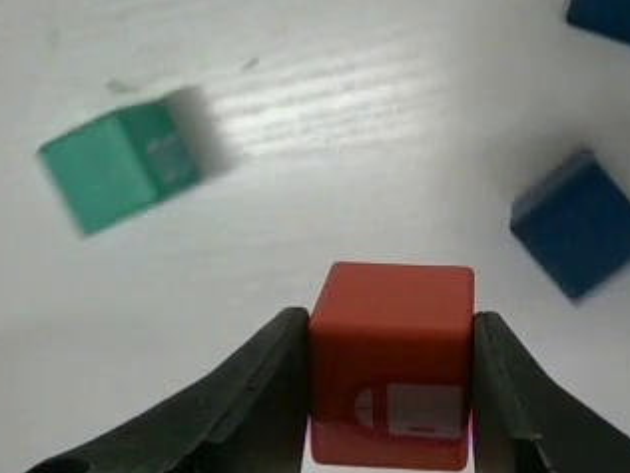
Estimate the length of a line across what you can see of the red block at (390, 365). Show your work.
True size ~ 3.8 cm
Edge pixels: (386, 468), (394, 265)
Apparent size = sqrt((394 - 386)**2 + (468 - 265)**2) = 203 px
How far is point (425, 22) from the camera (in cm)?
23.0
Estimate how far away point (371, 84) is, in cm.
23.6
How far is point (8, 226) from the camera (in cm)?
26.4
